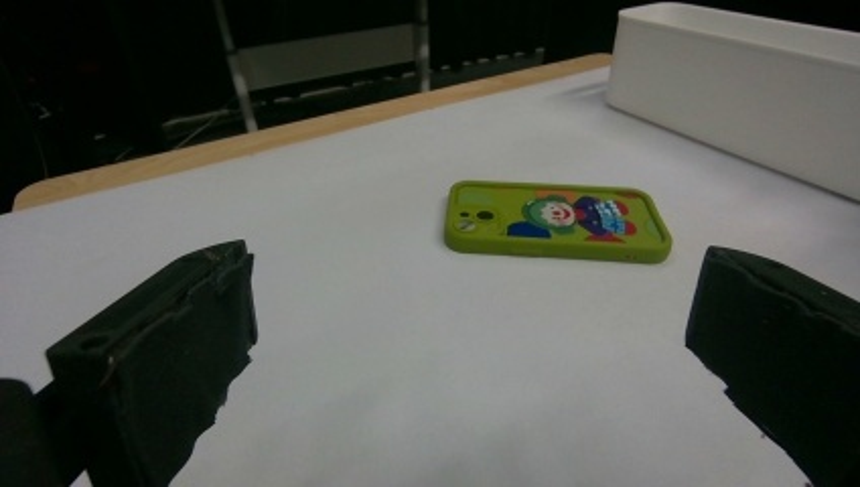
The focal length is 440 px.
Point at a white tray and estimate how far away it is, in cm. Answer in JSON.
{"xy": [745, 80], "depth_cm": 36.4}
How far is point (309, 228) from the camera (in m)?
0.319
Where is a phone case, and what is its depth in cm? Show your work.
Location: (510, 218)
Endpoints: (447, 214), (664, 226)
Size in the image = sqrt((664 - 447)^2 + (226 - 214)^2) = 217 px
Physical size: about 14.8 cm
Distance = focal length * physical size / size in the image = 440 * 14.8 / 217 = 30.0 cm
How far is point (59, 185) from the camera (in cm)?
40.2
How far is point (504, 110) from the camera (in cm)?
48.6
